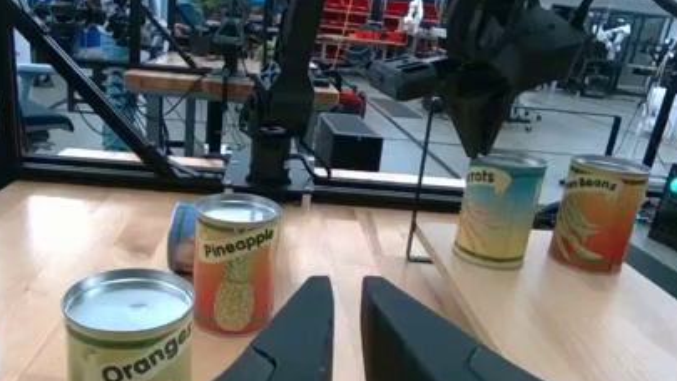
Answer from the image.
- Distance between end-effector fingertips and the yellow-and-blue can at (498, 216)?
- ~40 centimeters
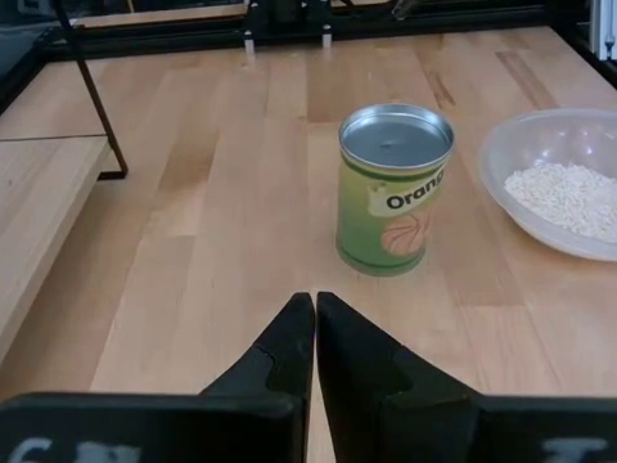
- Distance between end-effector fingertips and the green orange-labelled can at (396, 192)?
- ~16 centimeters
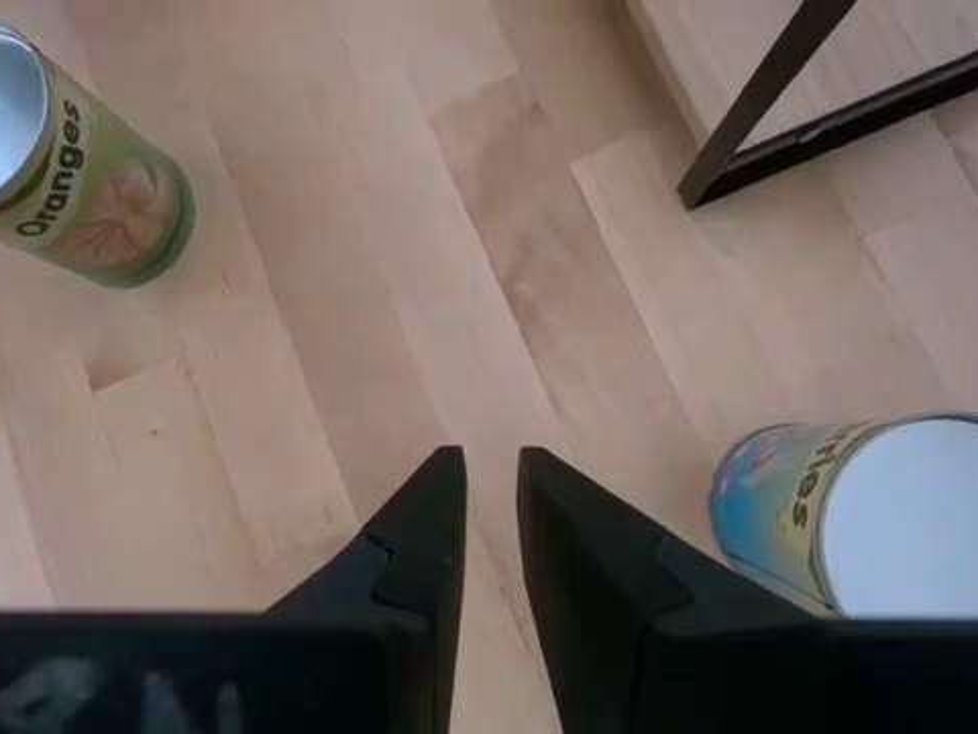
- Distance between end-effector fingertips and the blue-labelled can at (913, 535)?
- ~12 centimeters
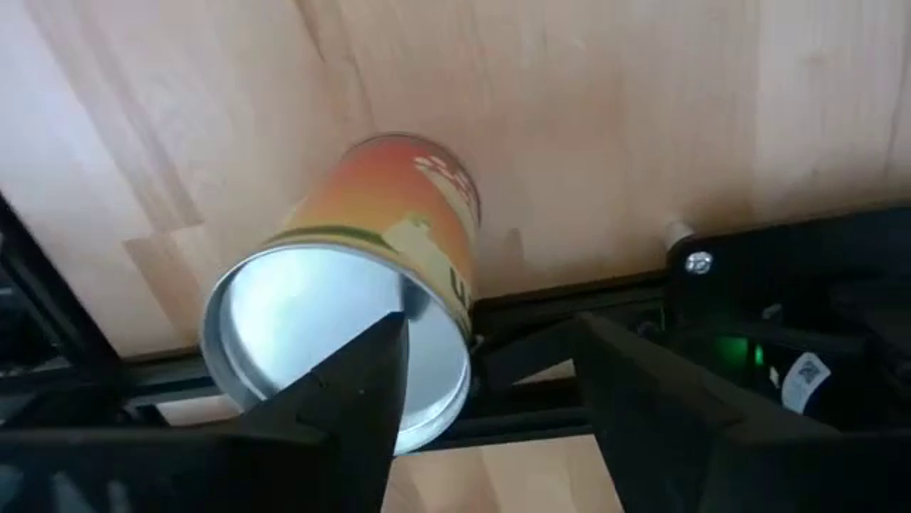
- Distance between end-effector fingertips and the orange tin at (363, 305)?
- ~4 centimeters
